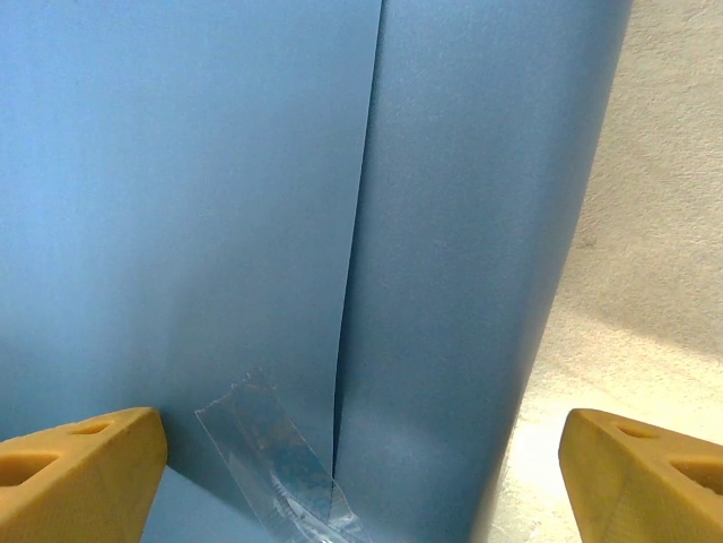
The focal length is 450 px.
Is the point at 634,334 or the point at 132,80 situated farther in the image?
the point at 634,334

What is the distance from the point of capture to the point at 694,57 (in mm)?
100

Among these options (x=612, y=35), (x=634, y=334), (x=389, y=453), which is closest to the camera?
(x=612, y=35)

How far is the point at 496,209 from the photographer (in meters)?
0.072

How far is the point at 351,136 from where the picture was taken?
0.254ft

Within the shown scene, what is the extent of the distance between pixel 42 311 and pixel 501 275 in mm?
105

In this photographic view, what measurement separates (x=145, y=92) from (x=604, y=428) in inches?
4.26

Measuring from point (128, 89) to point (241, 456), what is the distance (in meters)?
0.080

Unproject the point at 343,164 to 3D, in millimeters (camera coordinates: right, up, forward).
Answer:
(-3, 18, 79)

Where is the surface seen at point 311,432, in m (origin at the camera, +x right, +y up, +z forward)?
(-0.010, -0.034, 0.093)

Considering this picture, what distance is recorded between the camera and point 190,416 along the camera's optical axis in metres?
0.099

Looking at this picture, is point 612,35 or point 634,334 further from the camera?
point 634,334

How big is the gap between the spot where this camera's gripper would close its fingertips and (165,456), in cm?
4.4

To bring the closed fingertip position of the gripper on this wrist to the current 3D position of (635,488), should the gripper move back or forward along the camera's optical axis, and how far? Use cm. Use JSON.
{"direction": "back", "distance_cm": 2.4}

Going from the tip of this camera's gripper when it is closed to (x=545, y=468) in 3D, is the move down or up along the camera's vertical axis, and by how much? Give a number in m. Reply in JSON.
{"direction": "down", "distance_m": 0.026}

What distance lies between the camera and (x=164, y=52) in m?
0.085

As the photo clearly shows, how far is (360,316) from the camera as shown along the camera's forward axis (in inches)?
3.31

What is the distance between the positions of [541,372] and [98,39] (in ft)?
0.442

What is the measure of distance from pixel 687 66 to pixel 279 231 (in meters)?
0.099

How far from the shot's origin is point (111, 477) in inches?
3.04

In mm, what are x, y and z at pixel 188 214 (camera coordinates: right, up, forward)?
(-34, 11, 89)

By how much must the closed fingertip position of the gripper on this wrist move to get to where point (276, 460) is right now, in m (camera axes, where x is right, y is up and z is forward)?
(-0.018, -0.007, 0.002)

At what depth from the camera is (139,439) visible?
0.086 meters

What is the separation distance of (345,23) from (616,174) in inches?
3.06

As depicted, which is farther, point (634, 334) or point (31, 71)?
point (634, 334)

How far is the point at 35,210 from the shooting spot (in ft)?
0.331

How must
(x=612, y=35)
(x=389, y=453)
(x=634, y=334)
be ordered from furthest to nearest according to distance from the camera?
(x=634, y=334), (x=389, y=453), (x=612, y=35)
